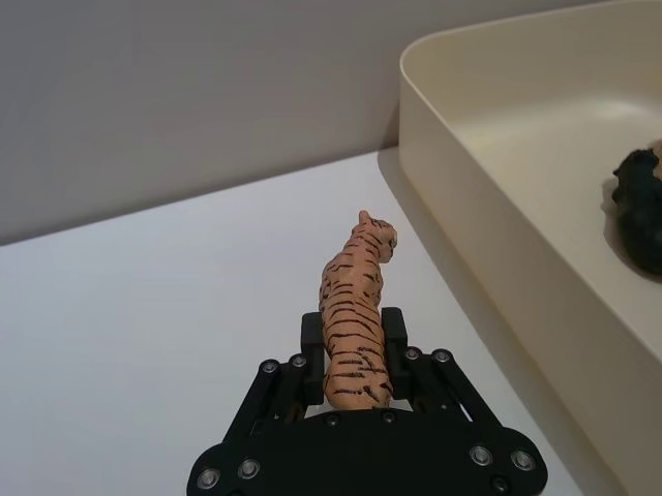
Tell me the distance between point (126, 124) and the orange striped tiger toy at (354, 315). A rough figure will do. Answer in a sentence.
The Euclidean distance from point (126, 124) to the orange striped tiger toy at (354, 315) measures 7 inches.

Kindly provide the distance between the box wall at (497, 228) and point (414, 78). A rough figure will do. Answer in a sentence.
The real-world distance between the box wall at (497, 228) and point (414, 78) is approximately 5 inches.

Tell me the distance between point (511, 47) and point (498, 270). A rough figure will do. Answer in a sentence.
Point (498, 270) lies at a distance from point (511, 47) of about 6 inches.

